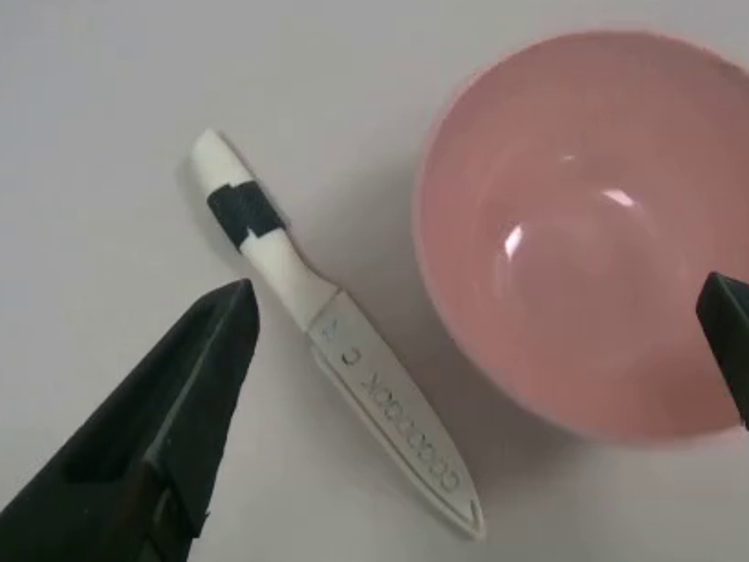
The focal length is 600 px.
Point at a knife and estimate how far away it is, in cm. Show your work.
Position in the image: (356, 359)
Edges: (192, 148), (485, 526)
Apparent size = sqrt((485 - 192)^2 + (526 - 148)^2) = 478 px
Real size: about 20.4 cm
Depth = focal length * real size / apparent size = 600 * 20.4 / 478 = 25.6 cm
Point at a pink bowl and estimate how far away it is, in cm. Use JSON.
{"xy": [629, 172], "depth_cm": 25.6}
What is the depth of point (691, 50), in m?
0.216
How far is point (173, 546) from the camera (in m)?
0.085
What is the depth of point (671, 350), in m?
0.244
